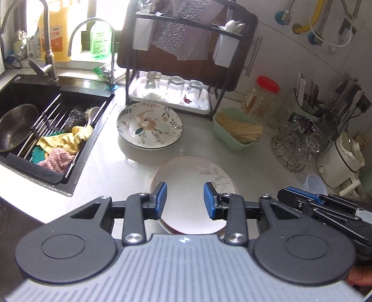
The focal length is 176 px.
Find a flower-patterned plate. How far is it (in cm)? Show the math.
Position in the image: (149, 125)
Opposite edges: (116, 124), (183, 127)
Size in the image = sqrt((183 - 116)^2 + (127 - 124)^2) = 67 px
Actual size ≈ 18.7 cm
Distance from the camera = focal length * actual size / size in the image = 176 * 18.7 / 67 = 49.1 cm
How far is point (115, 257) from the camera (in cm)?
4.8
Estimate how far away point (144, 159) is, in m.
0.432
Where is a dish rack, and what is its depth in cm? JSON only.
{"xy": [174, 19], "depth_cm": 34.3}
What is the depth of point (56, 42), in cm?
48.0
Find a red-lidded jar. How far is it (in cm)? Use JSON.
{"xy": [262, 97], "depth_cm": 54.1}
